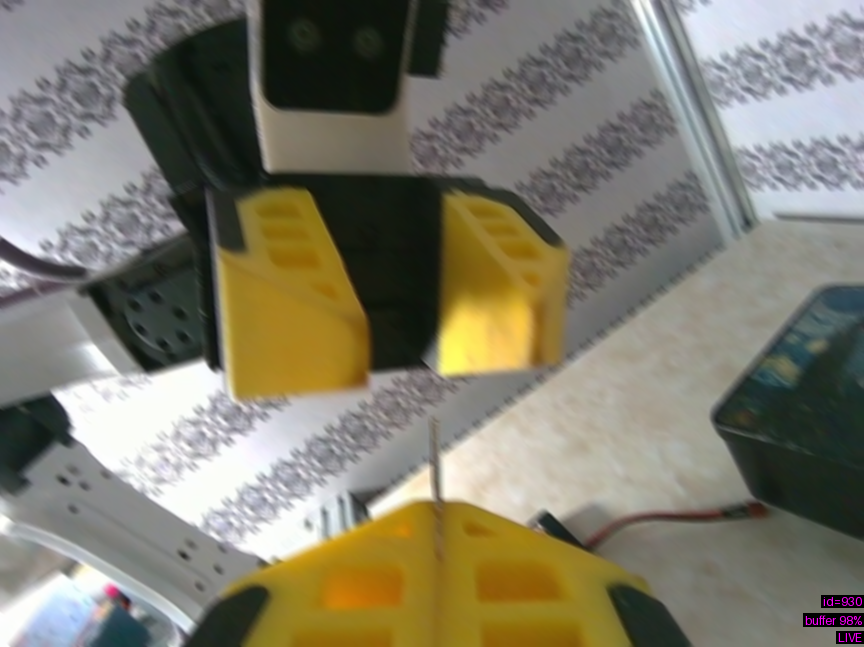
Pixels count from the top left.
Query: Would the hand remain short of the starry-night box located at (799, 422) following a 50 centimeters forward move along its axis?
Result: No
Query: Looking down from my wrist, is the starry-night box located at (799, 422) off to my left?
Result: No
